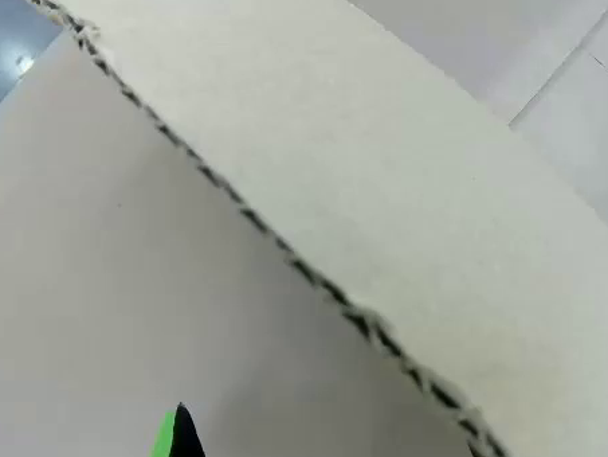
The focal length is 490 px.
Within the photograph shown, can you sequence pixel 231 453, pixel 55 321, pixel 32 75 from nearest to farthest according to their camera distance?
pixel 231 453, pixel 55 321, pixel 32 75

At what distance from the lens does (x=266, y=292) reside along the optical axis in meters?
0.251

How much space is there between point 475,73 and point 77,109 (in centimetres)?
24.6

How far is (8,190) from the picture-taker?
290 millimetres

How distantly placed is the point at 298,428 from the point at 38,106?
0.877 ft

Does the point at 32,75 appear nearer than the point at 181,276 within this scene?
No

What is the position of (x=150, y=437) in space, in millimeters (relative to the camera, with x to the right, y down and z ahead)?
(-86, 119, 250)

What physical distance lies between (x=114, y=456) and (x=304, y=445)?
11.5cm

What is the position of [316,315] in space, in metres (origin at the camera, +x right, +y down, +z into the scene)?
(0.006, 0.044, 0.245)

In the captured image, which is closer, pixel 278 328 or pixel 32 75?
pixel 278 328

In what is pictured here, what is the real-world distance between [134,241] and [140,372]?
0.248 feet

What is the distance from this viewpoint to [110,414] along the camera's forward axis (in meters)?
0.255

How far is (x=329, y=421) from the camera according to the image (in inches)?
9.28

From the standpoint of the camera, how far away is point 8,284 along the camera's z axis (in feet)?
0.919

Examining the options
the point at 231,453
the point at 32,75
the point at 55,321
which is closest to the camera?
the point at 231,453

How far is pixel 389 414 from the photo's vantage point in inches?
9.12

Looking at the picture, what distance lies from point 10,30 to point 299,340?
1733 mm

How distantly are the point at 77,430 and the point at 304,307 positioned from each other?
0.530 ft

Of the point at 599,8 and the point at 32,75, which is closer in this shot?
the point at 599,8

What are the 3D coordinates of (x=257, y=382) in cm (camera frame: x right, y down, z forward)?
(-2.4, 8.0, 24.5)

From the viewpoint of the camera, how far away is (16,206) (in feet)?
0.941

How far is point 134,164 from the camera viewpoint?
0.274 m

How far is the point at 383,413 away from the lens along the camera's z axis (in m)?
0.232
